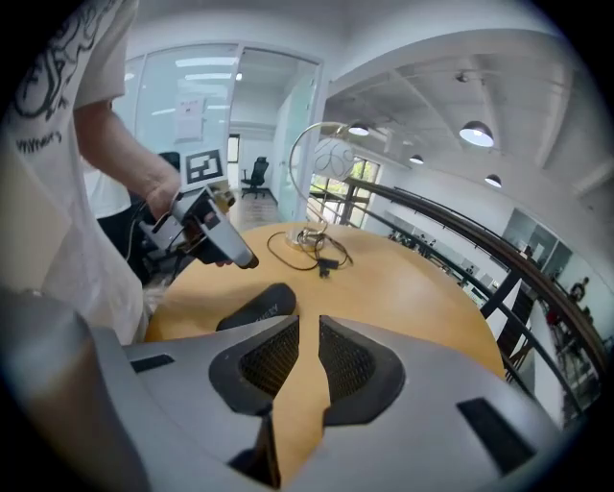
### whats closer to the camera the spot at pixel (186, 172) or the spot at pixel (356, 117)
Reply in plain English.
The spot at pixel (186, 172), it seems.

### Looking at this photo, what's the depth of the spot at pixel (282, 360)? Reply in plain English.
About 8.5 centimeters.

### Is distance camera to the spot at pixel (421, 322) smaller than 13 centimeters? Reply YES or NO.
NO.

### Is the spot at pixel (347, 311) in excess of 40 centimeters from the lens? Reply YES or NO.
NO.

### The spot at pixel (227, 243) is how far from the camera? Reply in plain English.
17.3 centimeters from the camera.

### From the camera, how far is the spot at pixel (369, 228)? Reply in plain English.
About 445.8 centimeters.

